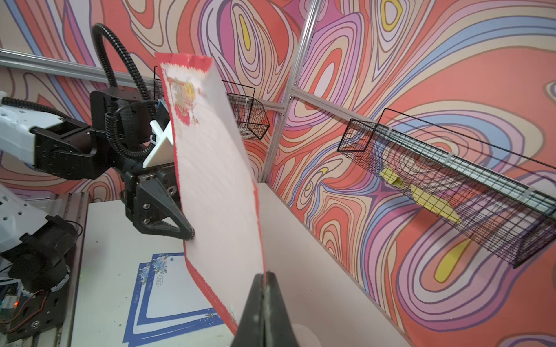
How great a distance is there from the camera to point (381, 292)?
0.64 m

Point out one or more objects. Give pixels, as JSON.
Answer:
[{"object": "red sheet", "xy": [216, 180]}]

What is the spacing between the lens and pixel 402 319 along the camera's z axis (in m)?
0.60

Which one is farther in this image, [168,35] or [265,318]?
[168,35]

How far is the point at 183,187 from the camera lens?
158 millimetres

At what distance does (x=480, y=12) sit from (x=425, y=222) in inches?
18.81

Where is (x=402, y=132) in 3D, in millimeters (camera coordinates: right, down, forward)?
(391, -112, 565)

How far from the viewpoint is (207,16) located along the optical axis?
0.60 m

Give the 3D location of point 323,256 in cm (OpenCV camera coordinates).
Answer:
(20.6, 29.0, 72.5)

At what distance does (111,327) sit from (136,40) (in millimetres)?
658

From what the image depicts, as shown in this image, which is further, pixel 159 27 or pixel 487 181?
pixel 159 27

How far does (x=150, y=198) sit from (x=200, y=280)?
103 mm

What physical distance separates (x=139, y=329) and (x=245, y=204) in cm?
49.2

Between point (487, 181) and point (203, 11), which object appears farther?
point (203, 11)

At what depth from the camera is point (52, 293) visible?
401mm

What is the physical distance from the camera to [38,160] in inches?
10.40

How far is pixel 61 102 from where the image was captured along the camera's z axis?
1.735ft

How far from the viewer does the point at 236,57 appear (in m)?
0.70
